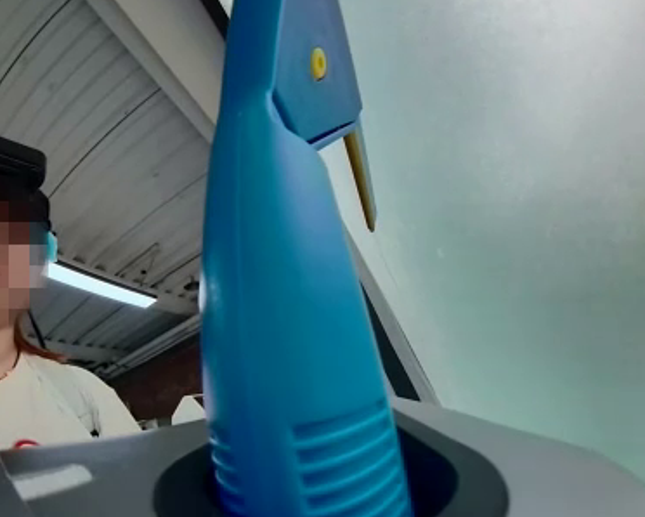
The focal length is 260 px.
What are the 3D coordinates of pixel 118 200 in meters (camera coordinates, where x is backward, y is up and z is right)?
(-1.706, 0.445, -1.550)

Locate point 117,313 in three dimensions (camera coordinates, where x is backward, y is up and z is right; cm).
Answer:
(-279.3, -66.7, -257.6)

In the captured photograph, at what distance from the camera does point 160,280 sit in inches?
107.14

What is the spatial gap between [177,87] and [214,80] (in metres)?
0.208

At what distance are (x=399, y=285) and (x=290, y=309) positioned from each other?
890mm

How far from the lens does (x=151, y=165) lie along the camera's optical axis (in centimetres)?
162.7

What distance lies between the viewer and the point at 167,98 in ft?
4.301

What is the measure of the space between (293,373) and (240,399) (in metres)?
0.013

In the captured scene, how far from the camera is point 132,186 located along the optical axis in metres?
1.681

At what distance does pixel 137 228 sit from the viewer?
2.008m

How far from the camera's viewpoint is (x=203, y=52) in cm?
101.1

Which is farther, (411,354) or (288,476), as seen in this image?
(411,354)

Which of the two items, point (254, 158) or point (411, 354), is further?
point (411, 354)

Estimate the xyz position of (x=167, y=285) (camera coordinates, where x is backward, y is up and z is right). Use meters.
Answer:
(-2.863, -0.310, -1.839)

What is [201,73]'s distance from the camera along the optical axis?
3.586 ft

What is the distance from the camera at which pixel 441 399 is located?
0.738 m

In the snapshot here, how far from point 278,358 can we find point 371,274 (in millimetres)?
901

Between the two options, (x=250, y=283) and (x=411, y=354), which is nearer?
(x=250, y=283)

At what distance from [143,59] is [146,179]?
0.928 meters

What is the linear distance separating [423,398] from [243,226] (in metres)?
0.894

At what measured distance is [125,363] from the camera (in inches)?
128.91
